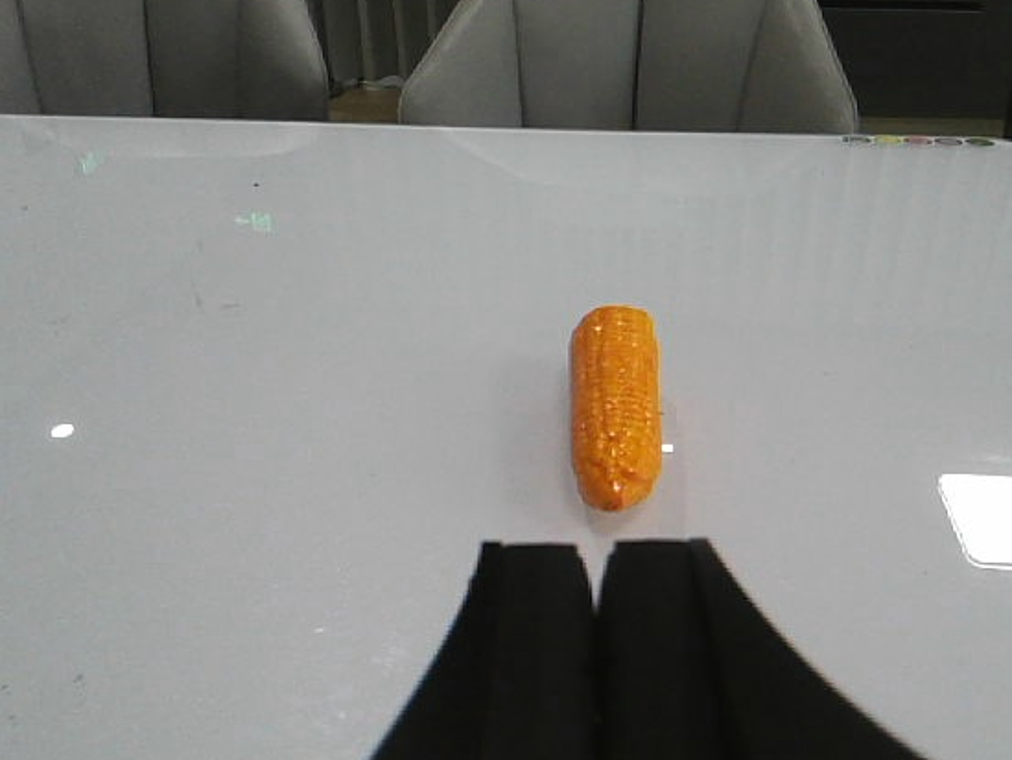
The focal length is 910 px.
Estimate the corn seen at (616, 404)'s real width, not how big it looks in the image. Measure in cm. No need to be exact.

4 centimeters or so.

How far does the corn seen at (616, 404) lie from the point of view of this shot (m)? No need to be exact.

Roughly 0.39 meters.

